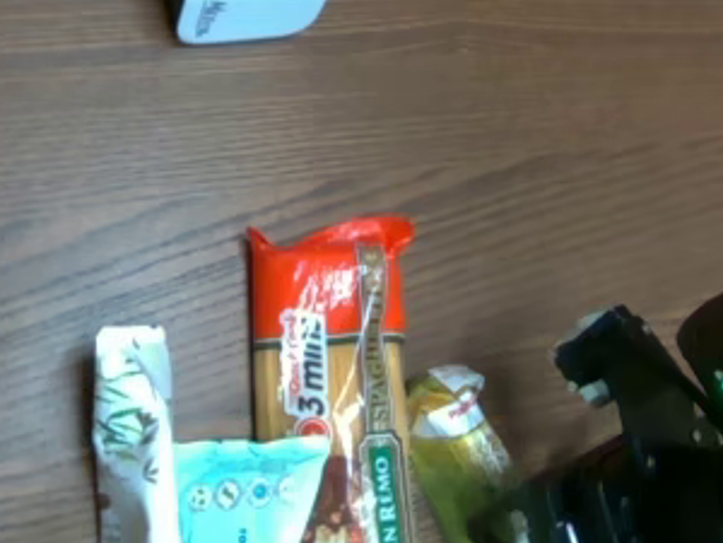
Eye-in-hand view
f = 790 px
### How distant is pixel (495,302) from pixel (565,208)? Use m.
about 0.093 metres

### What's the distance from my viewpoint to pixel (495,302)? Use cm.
about 50.7 centimetres

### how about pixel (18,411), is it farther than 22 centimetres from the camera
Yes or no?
yes

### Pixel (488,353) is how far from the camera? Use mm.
about 498 millimetres

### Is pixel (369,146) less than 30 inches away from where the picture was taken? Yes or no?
yes

